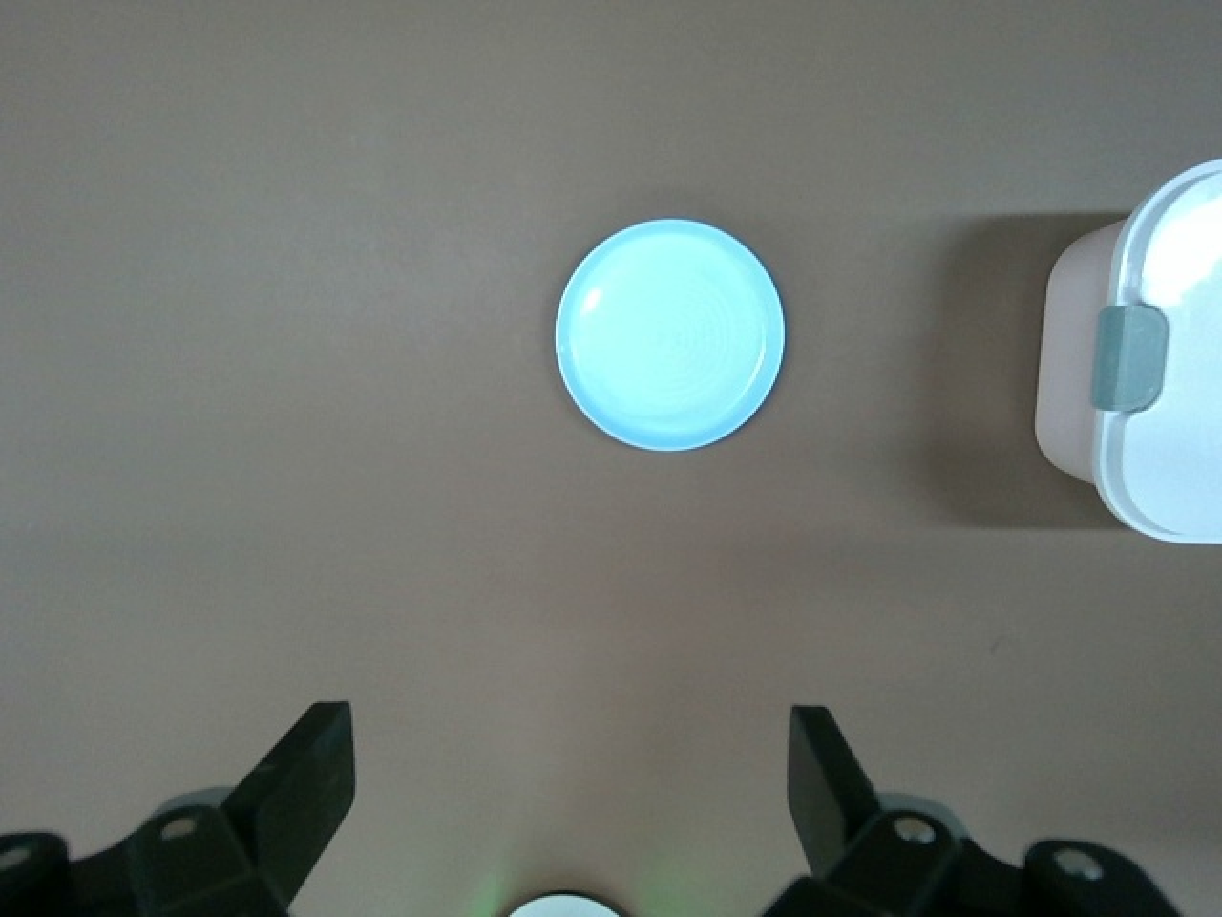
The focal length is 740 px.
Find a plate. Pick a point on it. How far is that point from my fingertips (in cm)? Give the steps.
Where the fingertips would meet: pixel (570, 746), depth ≈ 16.4 cm
Plate: pixel (669, 319), depth ≈ 60.9 cm
Ahead = object depth - fingertip depth = 60.9 - 16.4 = 44.5 cm
Right of the fingertips ≈ 5.3 cm
Down from the fingertips ≈ -18.3 cm
Straight-line distance = √(ahead² + right² + down²) = √(44.5² + 5.3² + (-18.3)²) = 48.4 cm
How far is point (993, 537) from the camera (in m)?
0.633
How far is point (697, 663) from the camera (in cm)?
66.5
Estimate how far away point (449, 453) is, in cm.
64.3
